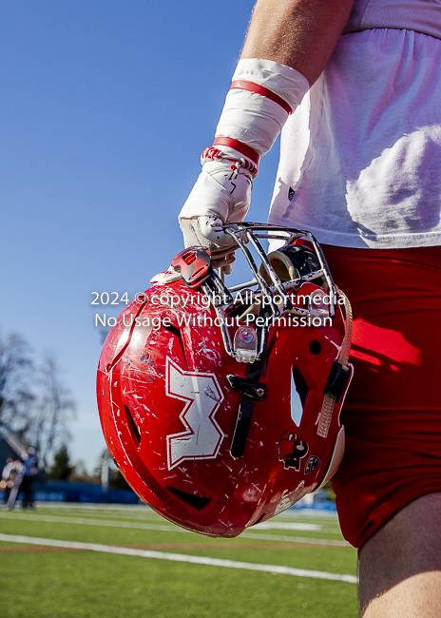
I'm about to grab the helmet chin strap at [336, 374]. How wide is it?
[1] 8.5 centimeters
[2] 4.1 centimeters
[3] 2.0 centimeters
[3]
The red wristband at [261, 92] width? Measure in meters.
0.010 meters
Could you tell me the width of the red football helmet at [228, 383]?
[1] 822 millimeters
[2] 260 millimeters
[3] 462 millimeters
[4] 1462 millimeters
[2]
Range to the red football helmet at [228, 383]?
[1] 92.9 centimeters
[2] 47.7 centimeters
[1]
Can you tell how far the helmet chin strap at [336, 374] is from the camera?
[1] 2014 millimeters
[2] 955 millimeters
[2]
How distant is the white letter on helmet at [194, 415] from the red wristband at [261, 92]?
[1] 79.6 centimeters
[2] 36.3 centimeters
[2]
